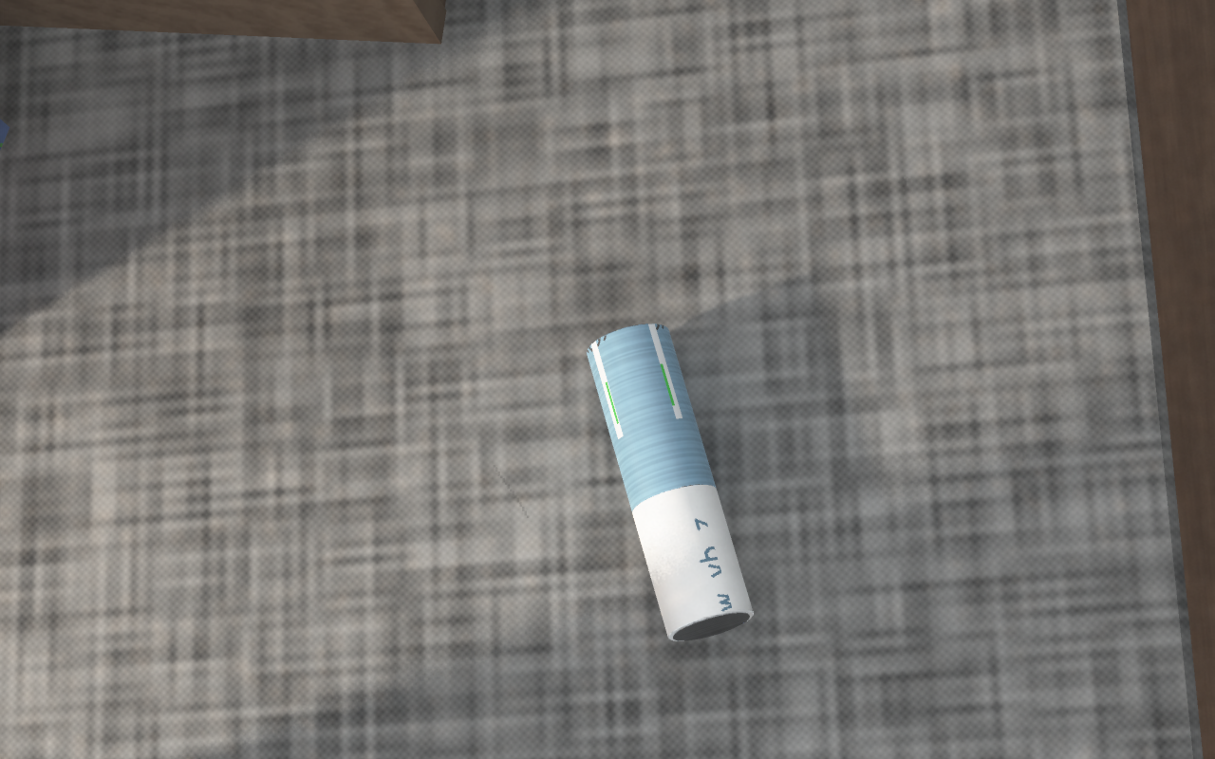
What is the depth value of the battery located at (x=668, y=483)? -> 52cm
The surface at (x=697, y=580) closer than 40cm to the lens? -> no
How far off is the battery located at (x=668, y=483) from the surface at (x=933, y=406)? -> 6cm
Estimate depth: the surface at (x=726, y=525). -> 53cm
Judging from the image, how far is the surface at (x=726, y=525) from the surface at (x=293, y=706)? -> 10cm
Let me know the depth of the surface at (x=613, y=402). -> 53cm
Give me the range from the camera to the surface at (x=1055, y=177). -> 54cm
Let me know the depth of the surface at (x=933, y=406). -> 53cm
